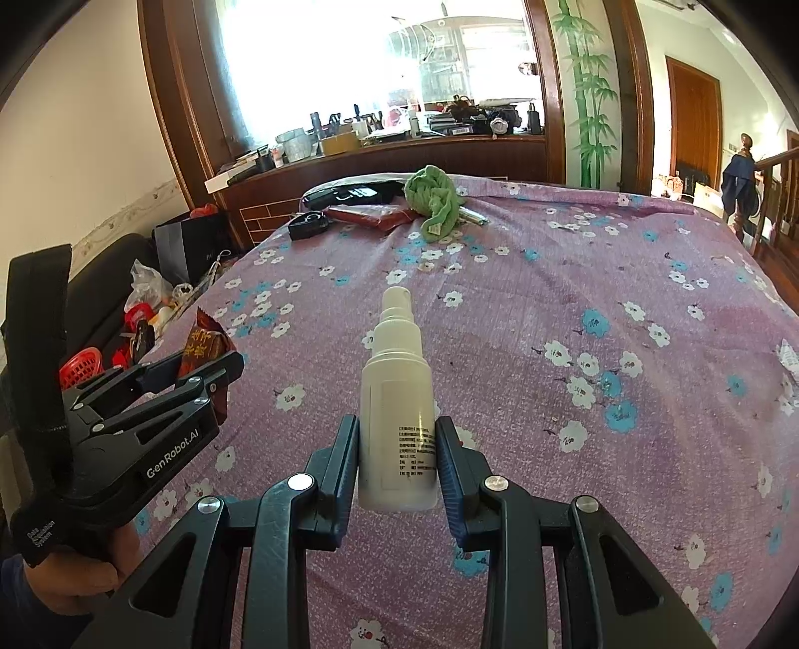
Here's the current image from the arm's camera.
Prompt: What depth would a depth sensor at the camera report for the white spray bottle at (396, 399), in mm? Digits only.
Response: 110

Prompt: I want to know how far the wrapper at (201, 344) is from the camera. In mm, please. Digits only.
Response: 169

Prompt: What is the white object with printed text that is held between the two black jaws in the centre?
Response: It is a white plastic bottle with a narrow, capped top.

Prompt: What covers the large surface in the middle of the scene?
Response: The surface is covered with a purple cloth patterned with white and blue flowers.

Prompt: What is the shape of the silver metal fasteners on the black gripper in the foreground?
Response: Round, like small discs

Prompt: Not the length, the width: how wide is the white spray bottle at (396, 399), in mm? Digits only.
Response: 28

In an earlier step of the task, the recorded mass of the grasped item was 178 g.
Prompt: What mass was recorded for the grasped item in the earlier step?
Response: The recorded mass of the grasped item was 178 g.

